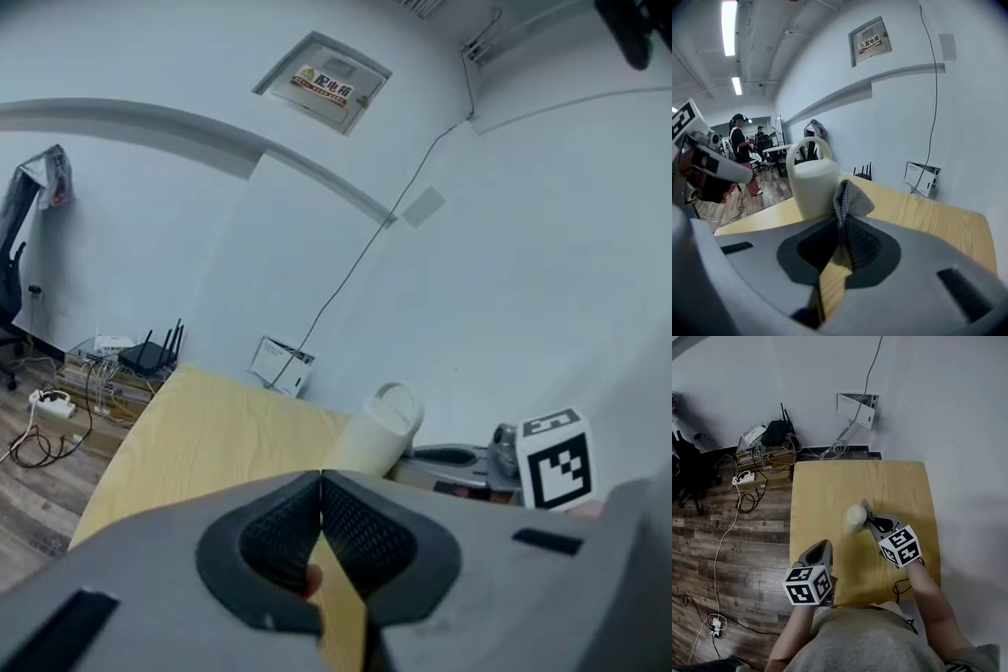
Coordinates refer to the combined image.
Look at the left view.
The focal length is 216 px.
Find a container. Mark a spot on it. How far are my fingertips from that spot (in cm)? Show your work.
Where the fingertips would meet: pixel (331, 460), depth ≈ 11.0 cm
Container: pixel (378, 428), depth ≈ 17.4 cm
Forward = object depth − fingertip depth = 17.4 − 11.0 = 6.4 cm
Right of the fingertips ≈ 4.4 cm
Down from the fingertips ≈ 0.3 cm
Straight-line distance = √(forward² + right² + down²) = √(6.4² + 4.4² + 0.3²) = 7.8 cm
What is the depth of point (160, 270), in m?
0.84
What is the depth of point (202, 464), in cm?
24.1
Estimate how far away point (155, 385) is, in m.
0.81
